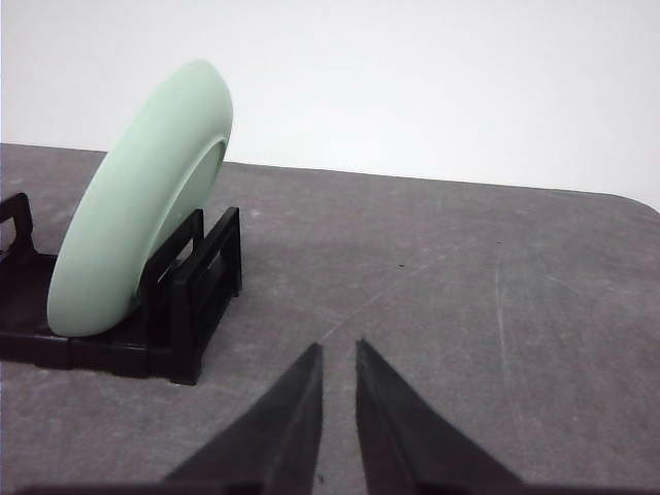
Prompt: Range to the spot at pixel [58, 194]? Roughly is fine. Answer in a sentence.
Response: In camera coordinates, the spot at pixel [58, 194] has a depth of 56 centimetres.

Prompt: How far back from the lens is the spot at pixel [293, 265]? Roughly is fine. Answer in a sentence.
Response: The camera is separated from the spot at pixel [293, 265] by 45 centimetres.

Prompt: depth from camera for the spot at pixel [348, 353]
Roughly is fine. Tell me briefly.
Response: The depth of the spot at pixel [348, 353] is 34 centimetres.

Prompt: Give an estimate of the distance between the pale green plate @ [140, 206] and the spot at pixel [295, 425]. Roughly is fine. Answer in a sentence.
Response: In the real scene, the pale green plate @ [140, 206] and the spot at pixel [295, 425] are separated by 19 centimetres, point to point.

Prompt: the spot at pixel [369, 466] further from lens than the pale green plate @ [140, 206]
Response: No.

